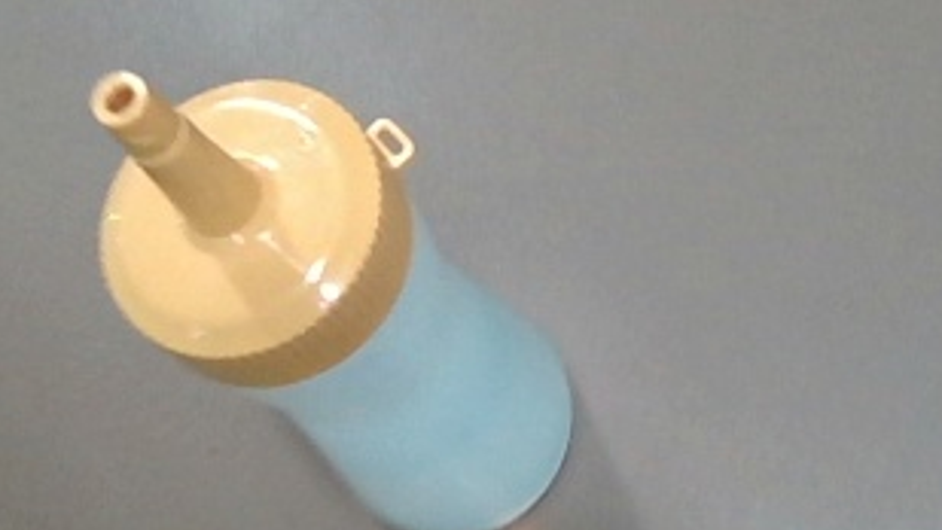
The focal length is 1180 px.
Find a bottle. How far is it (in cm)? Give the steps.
Pixel: (358, 330)
Edges: (246, 388), (403, 182)
Size in the image = sqrt((403 - 246)**2 + (388 - 182)**2) = 259 px
Physical size ~ 4.6 cm
Distance from the camera = focal length * physical size / size in the image = 1180 * 4.6 / 259 = 21.0 cm
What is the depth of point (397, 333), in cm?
22.1
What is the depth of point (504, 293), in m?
0.36
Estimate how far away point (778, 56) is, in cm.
36.0
